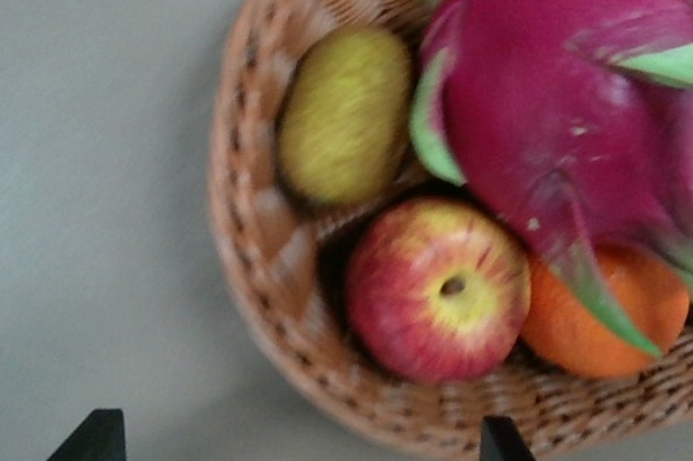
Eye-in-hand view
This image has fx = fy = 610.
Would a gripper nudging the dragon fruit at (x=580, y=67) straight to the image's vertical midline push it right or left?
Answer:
Left.
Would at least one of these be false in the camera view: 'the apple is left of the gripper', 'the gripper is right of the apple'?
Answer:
Yes.
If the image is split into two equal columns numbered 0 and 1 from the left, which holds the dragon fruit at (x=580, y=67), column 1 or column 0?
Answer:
Column 1.
